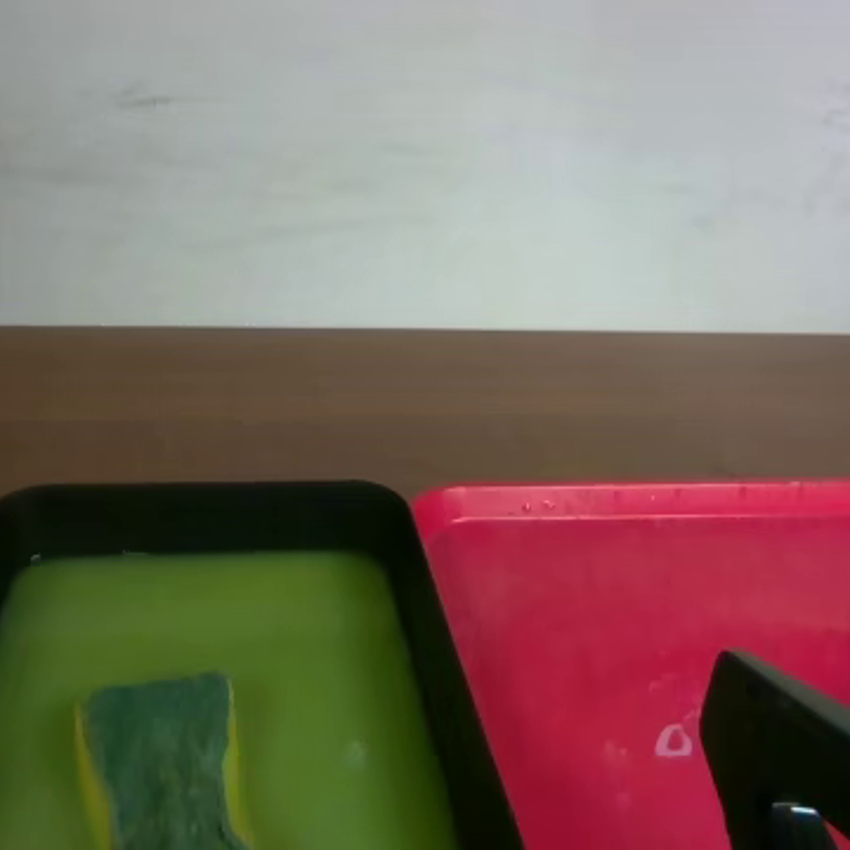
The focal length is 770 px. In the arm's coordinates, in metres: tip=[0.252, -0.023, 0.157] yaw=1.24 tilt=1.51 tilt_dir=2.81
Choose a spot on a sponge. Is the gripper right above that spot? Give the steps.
Sponge: pixel (159, 766)
Going straight down, the gripper lands: below the picture
Gap right in the picture ~ -0.046 m
Gap up in the picture ~ 0.091 m
Picture right, in the arm's axes = (cos(yaw), sin(yaw)) = (cos(1.24), sin(1.24)) = (0.325, 0.946)
Picture up, in the arm's axes = (-sin(yaw), cos(yaw)) = (-0.946, 0.325)
Move = gap right * picture right + gap up * picture up = -0.046 * (0.325, 0.946) + 0.091 * (-0.946, 0.325) = (-0.101, -0.014) m
Goal = tip + move = (0.252, -0.023) + (-0.101, -0.014) = (0.151, -0.037) m
Length of the move = sqrt((-0.101)**2 + (-0.014)**2) = 0.102 m
Lined up (within 0.02 m)? 0.102 >= 0.02, so no
